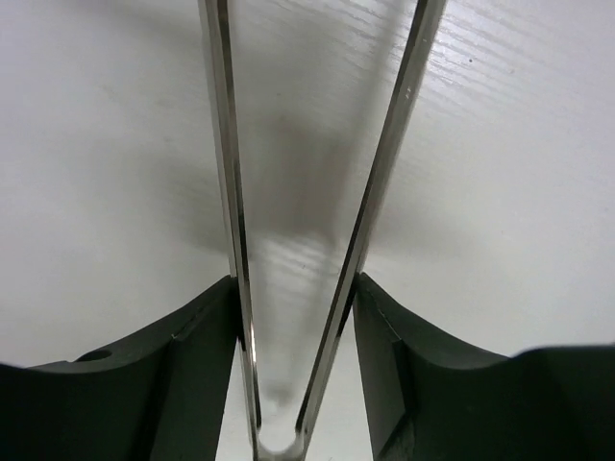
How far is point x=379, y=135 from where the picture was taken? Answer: 13.9 cm
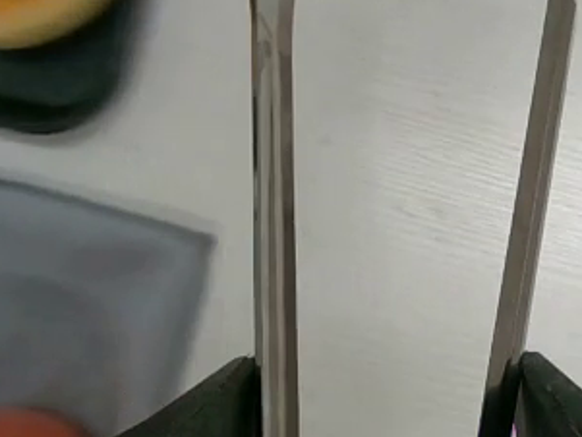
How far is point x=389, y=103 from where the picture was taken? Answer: 34.3 cm
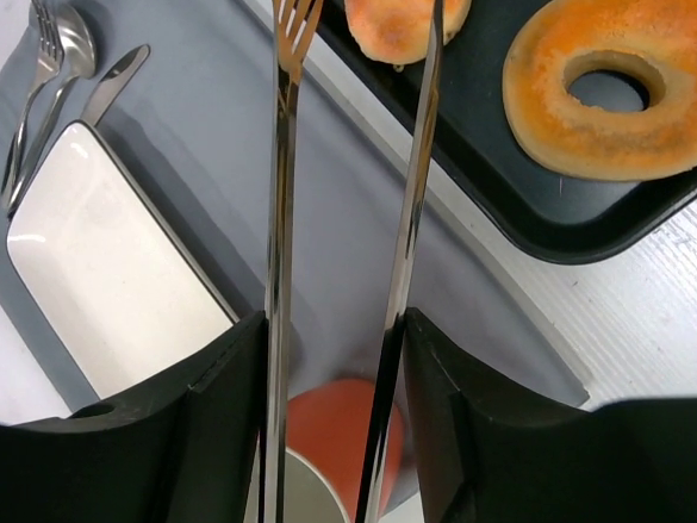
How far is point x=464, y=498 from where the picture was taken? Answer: 6.6 cm
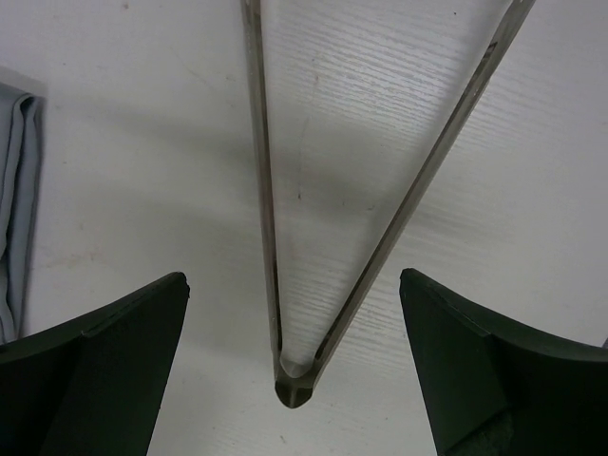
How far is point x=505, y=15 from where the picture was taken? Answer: 15.9 cm
